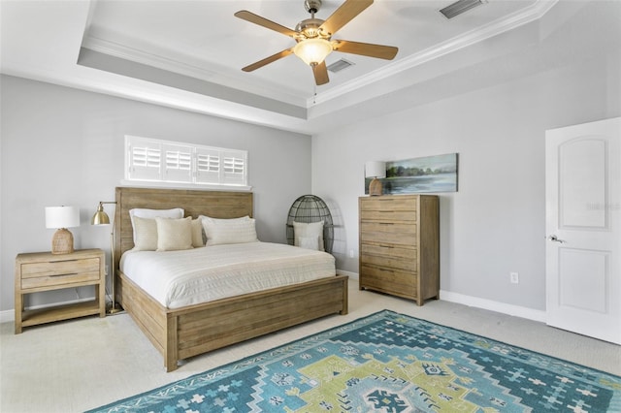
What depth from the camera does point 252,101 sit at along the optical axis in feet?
14.8

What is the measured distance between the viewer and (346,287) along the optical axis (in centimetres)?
373

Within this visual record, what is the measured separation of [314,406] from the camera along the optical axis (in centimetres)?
201

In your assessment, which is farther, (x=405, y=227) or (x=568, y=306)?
(x=405, y=227)

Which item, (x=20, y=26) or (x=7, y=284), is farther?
(x=7, y=284)

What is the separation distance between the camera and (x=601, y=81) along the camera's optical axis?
307 centimetres

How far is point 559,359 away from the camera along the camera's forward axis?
2.61 metres

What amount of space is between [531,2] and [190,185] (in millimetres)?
4382

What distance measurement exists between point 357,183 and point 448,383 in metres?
3.60

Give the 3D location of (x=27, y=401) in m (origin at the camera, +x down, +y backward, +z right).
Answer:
(1.24, -2.06, -1.79)

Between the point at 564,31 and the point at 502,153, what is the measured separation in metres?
1.40

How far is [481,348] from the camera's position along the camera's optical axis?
2811 millimetres

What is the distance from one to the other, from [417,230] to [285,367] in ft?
7.80

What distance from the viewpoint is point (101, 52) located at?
3314 millimetres

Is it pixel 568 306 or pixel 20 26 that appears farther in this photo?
pixel 568 306

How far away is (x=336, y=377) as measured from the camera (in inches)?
92.2

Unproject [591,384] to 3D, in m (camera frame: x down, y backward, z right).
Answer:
(1.23, -2.24, 1.94)

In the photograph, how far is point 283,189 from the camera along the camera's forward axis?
594 centimetres

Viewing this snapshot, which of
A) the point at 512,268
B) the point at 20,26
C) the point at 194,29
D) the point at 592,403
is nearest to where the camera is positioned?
the point at 592,403

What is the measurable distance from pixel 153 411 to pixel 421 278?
314 cm

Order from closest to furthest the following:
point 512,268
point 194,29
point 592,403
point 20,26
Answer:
1. point 592,403
2. point 20,26
3. point 194,29
4. point 512,268

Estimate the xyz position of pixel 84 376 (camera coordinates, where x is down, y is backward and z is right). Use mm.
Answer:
(1245, -2379, -1649)

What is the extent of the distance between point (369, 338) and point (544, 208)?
2311mm
